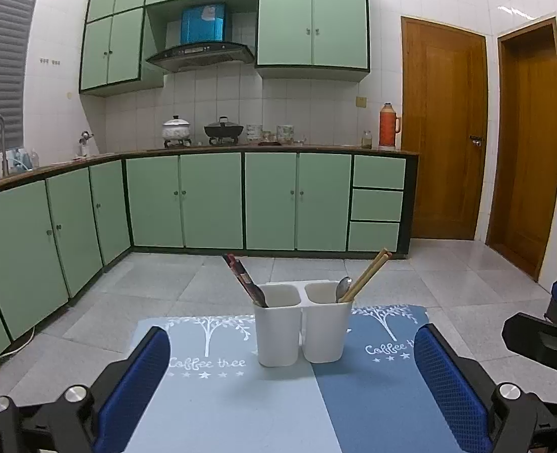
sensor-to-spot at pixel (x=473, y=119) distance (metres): 2.30
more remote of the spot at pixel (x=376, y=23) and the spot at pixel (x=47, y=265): spot at pixel (x=376, y=23)
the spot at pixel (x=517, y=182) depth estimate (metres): 2.17
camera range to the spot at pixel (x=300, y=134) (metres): 2.48
